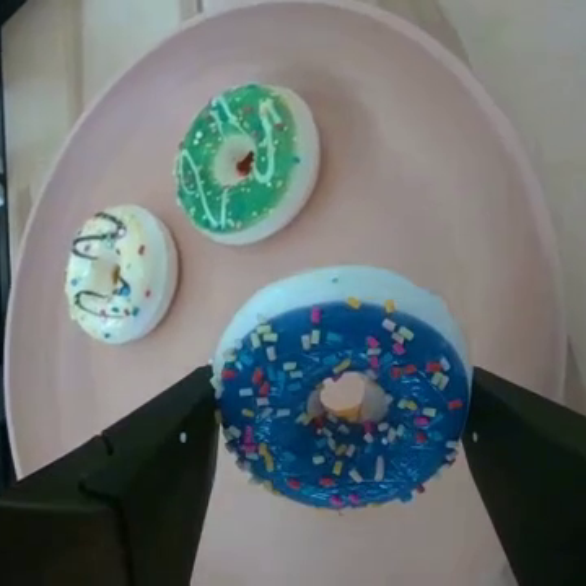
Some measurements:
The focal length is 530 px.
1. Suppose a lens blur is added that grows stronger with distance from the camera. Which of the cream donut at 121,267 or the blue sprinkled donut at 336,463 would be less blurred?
the blue sprinkled donut
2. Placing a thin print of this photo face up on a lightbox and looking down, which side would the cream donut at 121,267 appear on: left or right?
left
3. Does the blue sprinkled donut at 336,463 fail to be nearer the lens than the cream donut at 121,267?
no
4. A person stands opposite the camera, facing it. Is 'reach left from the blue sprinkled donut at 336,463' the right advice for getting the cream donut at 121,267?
no
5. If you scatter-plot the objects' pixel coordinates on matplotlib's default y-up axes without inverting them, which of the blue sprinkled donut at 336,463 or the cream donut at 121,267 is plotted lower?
the cream donut
